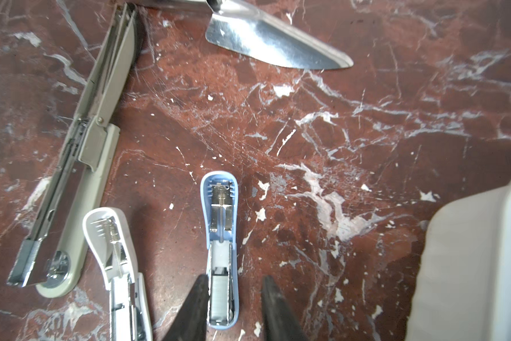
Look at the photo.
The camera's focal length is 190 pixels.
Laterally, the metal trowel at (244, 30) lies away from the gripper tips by 0.016 metres to the right.
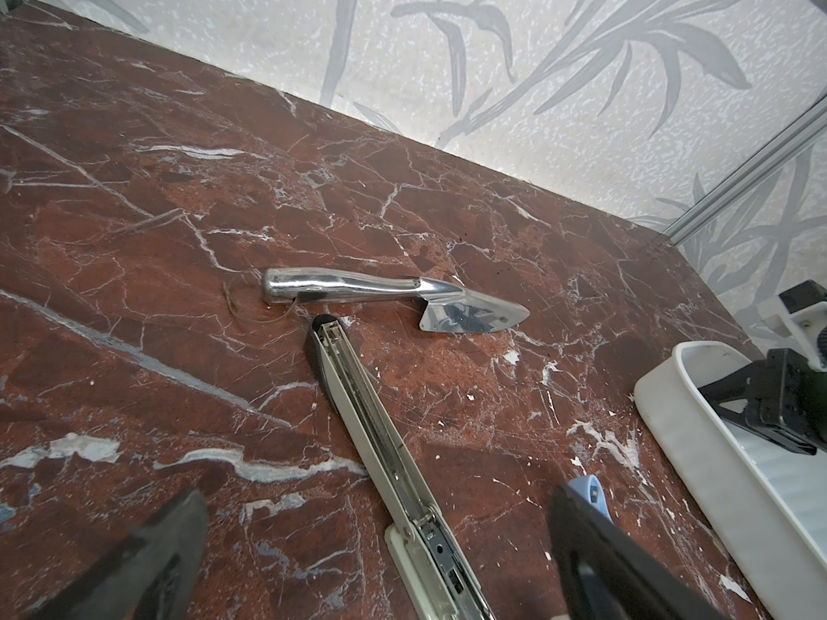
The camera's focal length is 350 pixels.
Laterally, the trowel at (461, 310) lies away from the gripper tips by 0.087 metres to the right.
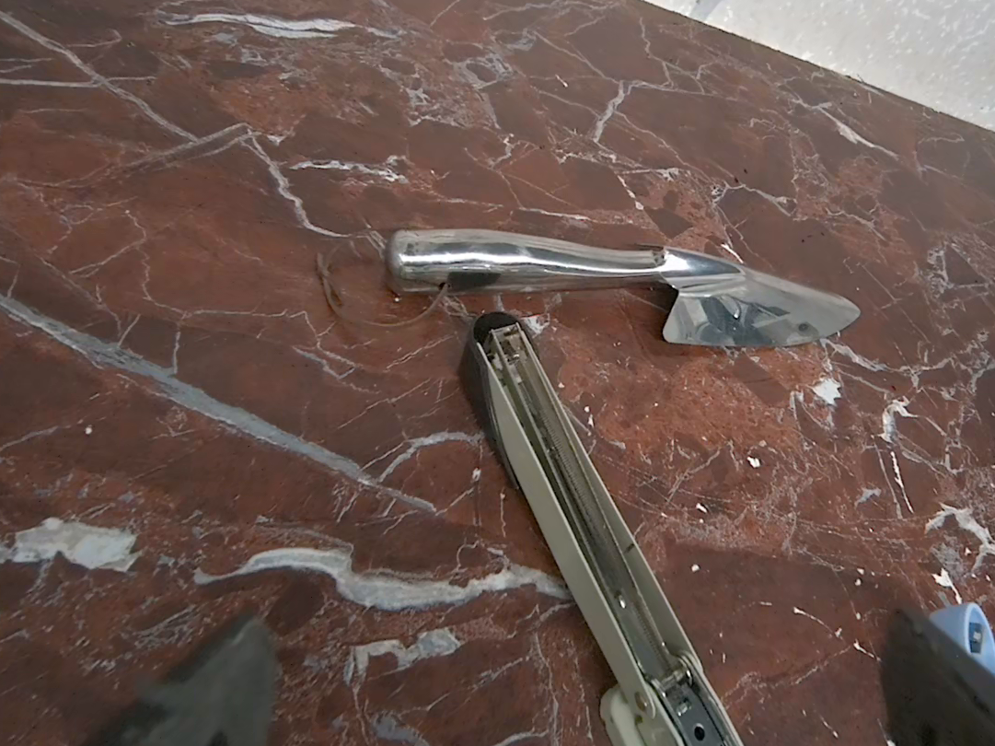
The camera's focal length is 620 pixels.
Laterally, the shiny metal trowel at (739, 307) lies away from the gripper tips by 0.094 metres to the right.
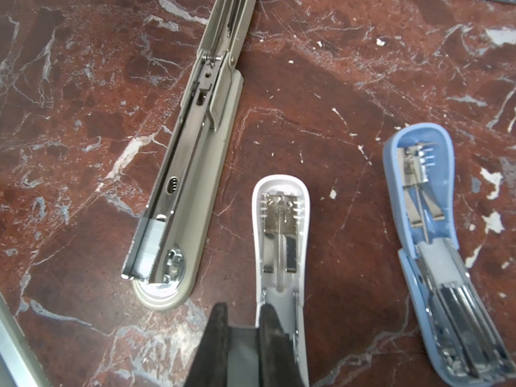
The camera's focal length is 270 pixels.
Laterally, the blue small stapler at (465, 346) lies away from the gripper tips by 0.095 metres to the right.
